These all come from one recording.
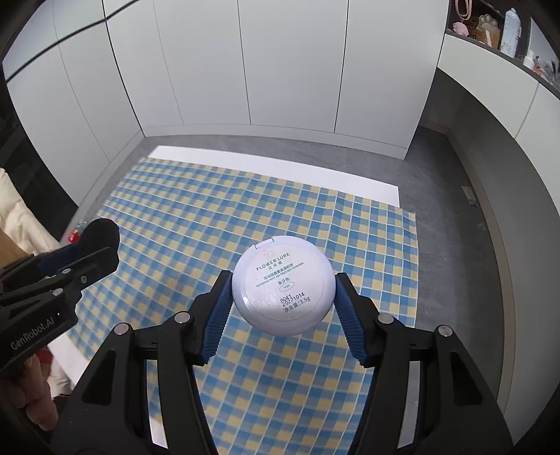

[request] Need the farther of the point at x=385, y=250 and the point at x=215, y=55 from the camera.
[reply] the point at x=215, y=55
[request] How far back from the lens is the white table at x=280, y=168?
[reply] Maybe 378 mm.
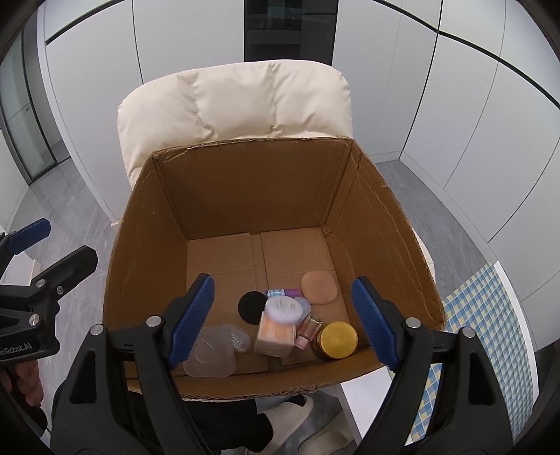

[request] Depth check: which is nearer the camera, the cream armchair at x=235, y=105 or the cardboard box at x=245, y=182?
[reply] It's the cardboard box.
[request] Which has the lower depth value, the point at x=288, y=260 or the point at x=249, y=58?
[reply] The point at x=288, y=260, by the look of it.
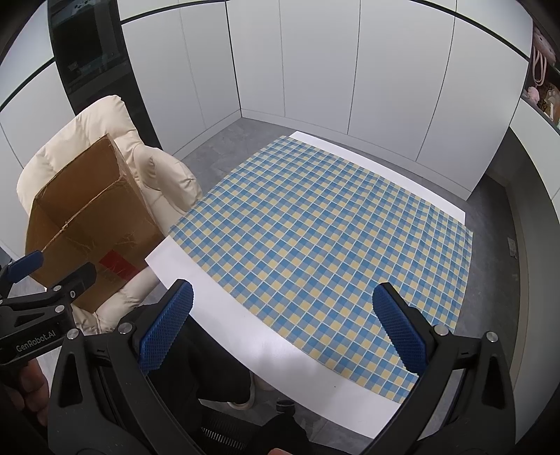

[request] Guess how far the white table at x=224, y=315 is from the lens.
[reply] That's 314 mm.
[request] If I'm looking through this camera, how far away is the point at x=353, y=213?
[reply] It's roughly 421 mm from the lens.
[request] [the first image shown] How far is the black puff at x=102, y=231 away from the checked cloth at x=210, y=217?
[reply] Looks like 204 mm.
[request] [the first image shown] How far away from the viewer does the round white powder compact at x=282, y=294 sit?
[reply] About 103 mm from the camera.
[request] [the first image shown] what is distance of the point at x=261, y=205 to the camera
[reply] The point at x=261, y=205 sits about 331 mm away.
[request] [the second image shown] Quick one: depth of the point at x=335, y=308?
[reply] I'd estimate 346 mm.
